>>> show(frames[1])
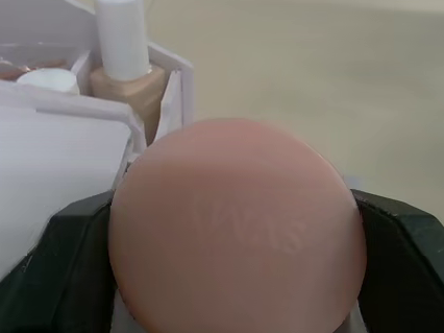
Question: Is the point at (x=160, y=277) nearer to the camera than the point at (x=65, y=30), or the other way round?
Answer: the point at (x=160, y=277)

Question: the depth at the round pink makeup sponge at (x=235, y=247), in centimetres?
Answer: around 8.2 centimetres

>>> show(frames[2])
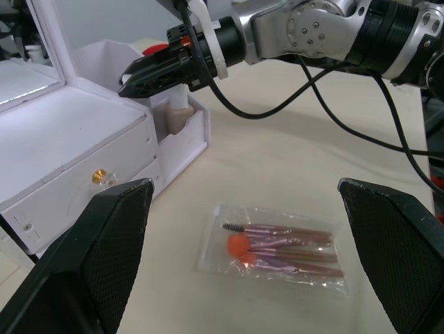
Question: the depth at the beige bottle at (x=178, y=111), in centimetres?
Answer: around 37.5 centimetres

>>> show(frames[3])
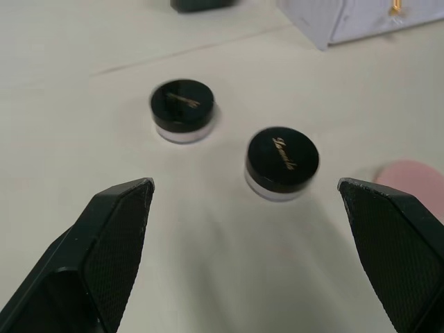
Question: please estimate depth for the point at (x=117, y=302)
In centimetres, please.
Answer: around 6.9 centimetres

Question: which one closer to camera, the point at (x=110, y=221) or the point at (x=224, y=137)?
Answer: the point at (x=110, y=221)

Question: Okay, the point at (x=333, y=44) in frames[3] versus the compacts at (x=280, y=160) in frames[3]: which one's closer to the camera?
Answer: the compacts at (x=280, y=160) in frames[3]

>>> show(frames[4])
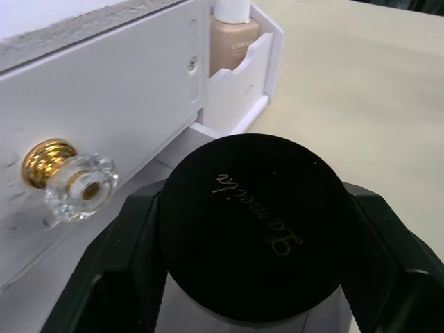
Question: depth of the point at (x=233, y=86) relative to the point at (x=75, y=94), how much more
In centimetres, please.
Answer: around 9.6 centimetres

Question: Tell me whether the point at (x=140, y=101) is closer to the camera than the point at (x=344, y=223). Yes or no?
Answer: no

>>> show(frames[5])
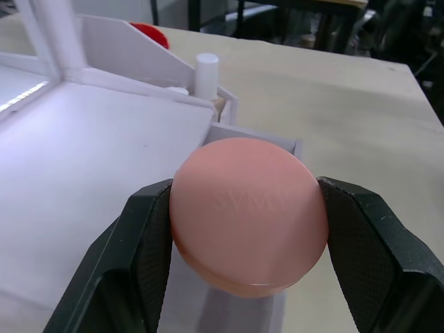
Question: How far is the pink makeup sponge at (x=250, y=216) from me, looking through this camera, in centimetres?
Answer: around 8.2 centimetres

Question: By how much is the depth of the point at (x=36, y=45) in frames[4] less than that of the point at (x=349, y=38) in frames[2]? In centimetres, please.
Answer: 17.1 centimetres

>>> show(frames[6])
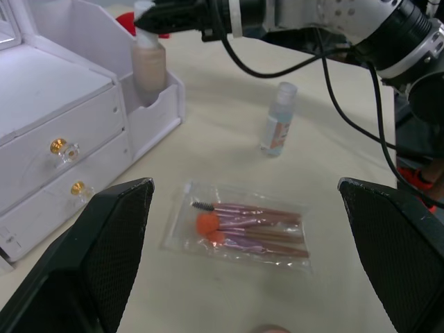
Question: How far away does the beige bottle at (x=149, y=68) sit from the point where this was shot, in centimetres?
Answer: around 33.9 centimetres

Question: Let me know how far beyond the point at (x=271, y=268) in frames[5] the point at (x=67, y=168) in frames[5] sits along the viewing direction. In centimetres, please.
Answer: around 7.4 centimetres

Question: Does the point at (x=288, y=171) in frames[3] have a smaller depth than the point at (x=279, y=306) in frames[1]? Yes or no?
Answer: no

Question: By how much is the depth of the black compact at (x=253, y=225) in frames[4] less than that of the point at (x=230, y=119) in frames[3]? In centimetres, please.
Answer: 18.0 centimetres

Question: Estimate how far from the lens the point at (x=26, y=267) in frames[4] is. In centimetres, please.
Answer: around 8.7 centimetres

